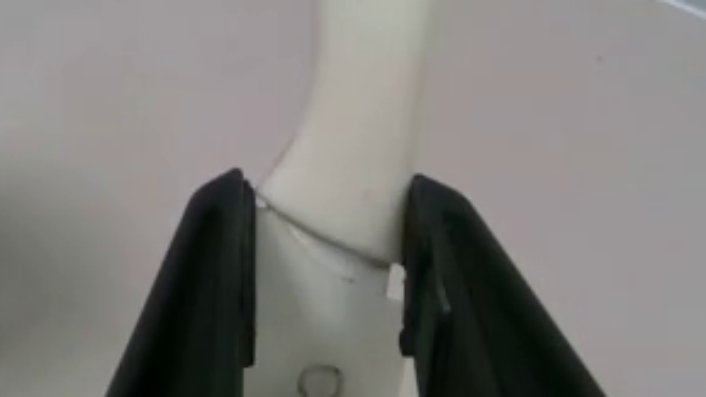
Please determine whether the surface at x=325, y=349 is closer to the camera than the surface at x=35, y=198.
Yes
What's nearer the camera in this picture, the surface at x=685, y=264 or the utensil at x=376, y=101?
The utensil at x=376, y=101
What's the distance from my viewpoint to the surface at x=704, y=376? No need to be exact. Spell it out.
Thirty-four centimetres
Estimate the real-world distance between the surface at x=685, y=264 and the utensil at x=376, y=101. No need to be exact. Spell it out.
Thirty-one centimetres
